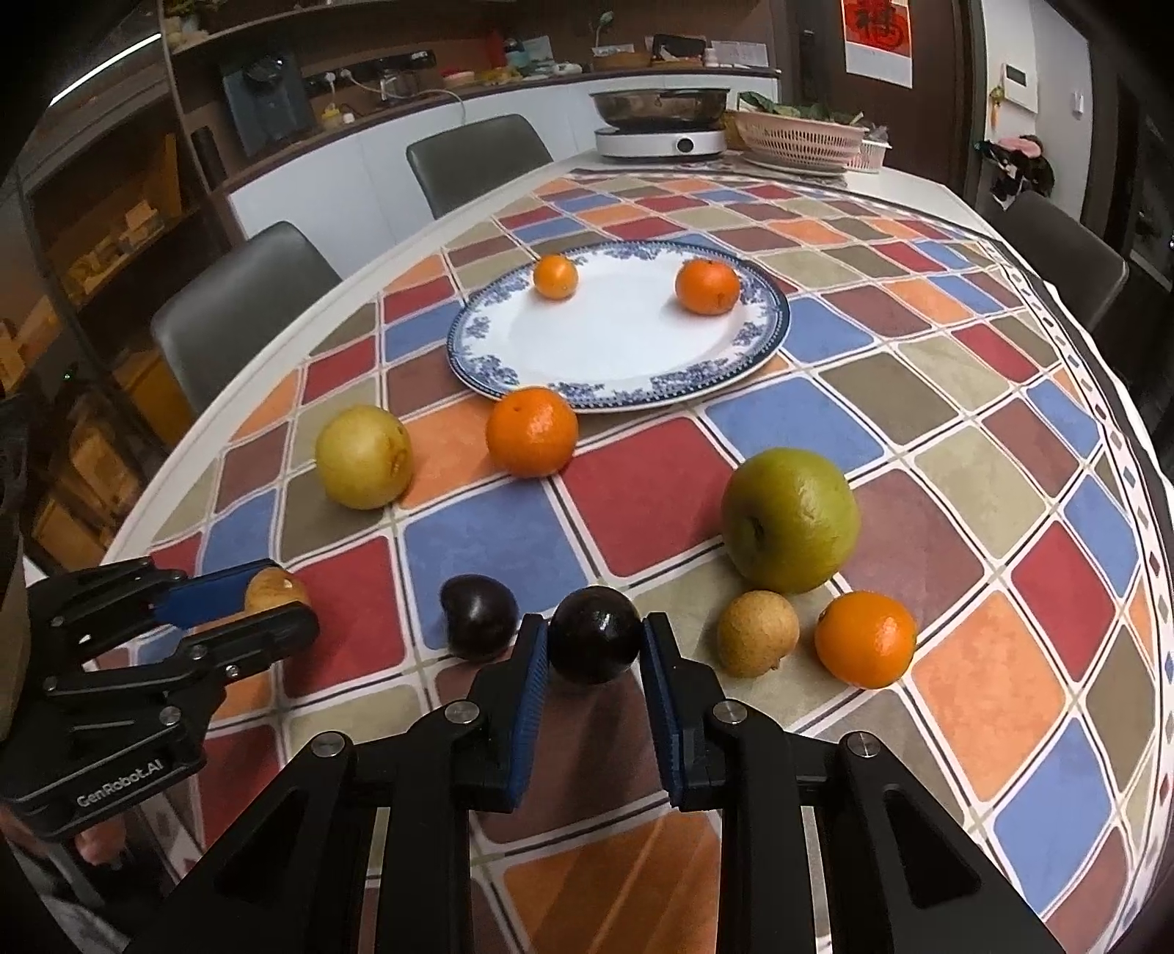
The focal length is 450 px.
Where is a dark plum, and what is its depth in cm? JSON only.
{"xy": [594, 633], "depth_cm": 11.0}
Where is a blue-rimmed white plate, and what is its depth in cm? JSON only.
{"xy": [762, 333], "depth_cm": 22.9}
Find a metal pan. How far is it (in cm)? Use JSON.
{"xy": [663, 124], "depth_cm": 56.4}
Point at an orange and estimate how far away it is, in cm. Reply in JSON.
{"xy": [866, 638], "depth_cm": 11.5}
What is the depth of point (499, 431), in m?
0.18
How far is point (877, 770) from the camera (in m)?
0.06
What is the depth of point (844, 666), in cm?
12.0
